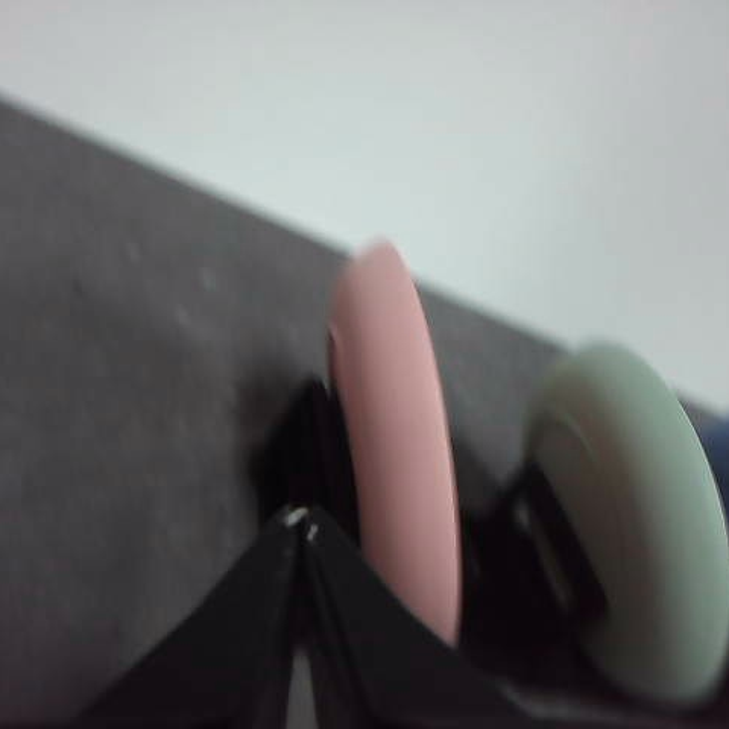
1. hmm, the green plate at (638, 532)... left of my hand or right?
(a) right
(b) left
(a) right
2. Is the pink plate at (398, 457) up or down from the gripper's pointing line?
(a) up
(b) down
(b) down
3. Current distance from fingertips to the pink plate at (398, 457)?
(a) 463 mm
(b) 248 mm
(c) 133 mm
(c) 133 mm
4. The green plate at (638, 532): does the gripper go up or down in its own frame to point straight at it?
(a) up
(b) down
(b) down
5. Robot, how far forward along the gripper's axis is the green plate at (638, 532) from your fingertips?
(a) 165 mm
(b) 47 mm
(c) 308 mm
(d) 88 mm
(a) 165 mm
